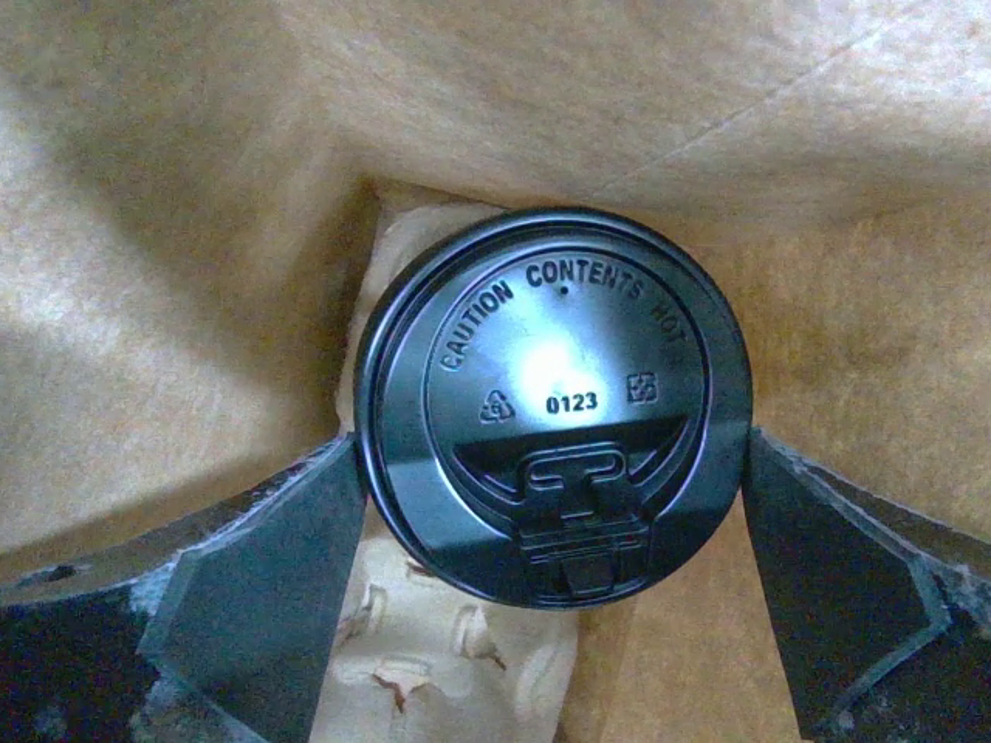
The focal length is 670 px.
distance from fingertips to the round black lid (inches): 1
